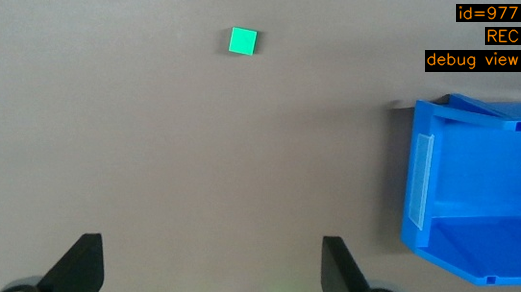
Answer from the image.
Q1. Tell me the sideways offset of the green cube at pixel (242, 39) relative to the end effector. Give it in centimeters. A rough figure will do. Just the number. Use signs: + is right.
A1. +2

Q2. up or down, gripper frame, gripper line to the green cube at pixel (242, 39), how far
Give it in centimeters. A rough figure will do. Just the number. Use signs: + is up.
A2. +15

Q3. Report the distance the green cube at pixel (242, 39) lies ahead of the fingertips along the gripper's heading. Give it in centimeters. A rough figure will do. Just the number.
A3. 40

